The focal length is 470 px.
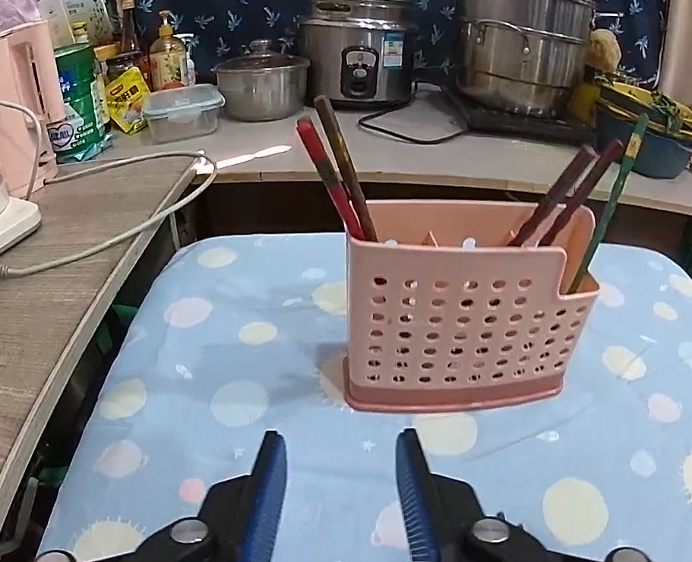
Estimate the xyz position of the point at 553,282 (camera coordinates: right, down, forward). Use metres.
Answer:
(0.136, -0.001, 0.286)

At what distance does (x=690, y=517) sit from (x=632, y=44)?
1.147 m

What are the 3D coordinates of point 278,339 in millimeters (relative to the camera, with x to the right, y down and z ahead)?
(-61, 52, 414)

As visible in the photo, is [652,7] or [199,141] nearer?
[199,141]

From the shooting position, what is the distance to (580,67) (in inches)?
30.97

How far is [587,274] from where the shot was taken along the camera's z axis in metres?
0.325

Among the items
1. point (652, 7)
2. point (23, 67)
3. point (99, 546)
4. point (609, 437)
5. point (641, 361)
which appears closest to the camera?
point (99, 546)

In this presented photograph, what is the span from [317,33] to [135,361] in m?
0.735

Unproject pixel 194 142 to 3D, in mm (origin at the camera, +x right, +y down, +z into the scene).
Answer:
(-263, -246, 763)

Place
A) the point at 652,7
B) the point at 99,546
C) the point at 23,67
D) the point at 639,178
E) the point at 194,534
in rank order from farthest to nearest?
the point at 652,7 → the point at 639,178 → the point at 23,67 → the point at 99,546 → the point at 194,534

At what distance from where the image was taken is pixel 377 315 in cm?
30.4

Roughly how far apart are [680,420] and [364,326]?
0.983ft

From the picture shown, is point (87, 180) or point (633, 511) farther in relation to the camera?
point (87, 180)

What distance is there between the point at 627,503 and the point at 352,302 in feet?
0.825

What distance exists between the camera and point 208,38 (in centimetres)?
109.2

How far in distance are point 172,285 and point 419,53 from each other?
0.957 metres

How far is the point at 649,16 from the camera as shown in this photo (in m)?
0.879

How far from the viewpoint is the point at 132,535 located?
253 millimetres

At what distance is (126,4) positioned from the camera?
0.847m

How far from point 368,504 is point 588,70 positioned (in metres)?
0.988

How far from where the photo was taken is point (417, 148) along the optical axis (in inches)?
29.17

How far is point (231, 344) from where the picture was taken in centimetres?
40.9

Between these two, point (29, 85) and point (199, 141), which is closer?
point (29, 85)
